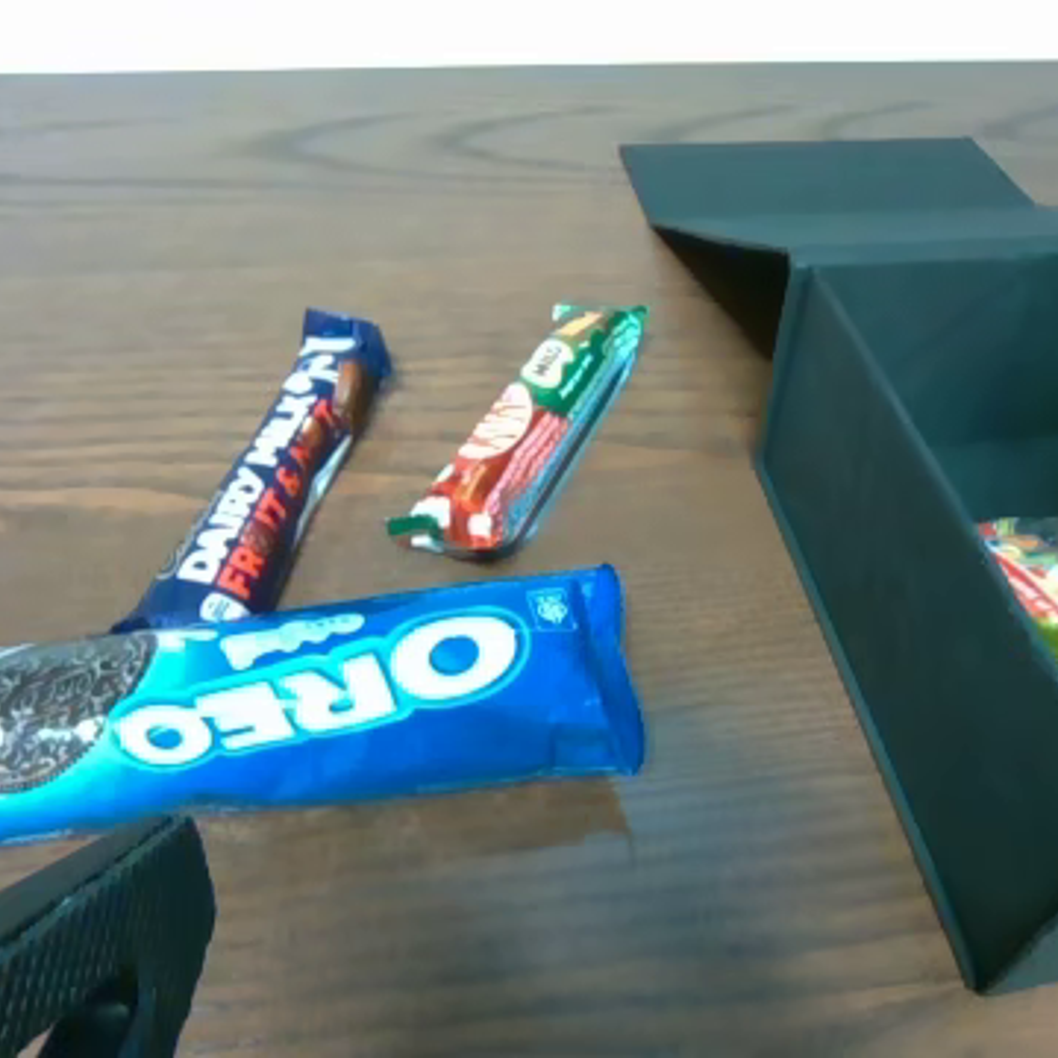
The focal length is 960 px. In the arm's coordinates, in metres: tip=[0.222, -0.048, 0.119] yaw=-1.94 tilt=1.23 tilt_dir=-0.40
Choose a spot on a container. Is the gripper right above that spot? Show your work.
Container: pixel (886, 589)
Where the gripper would land: below the picture
Offset right in the picture ≈ 0.070 m
Offset up in the picture ≈ 0.117 m
Picture right, in the arm's axes = (cos(yaw), sin(yaw)) = (cos(-1.94), sin(-1.94)) = (-0.361, -0.933)
Picture up, in the arm's axes = (-sin(yaw), cos(yaw)) = (0.933, -0.361)
Move = offset right · picture right + offset up · picture up = 0.070 · (-0.361, -0.933) + 0.117 · (0.933, -0.361) = (0.084, -0.108) m
Target = tip + move = (0.222, -0.048) + (0.084, -0.108) = (0.306, -0.156) m
Length of the move = √(0.084² + (-0.108)²) = 0.137 m
Lined up (within 0.02 m)? 0.137 ≥ 0.02, so no
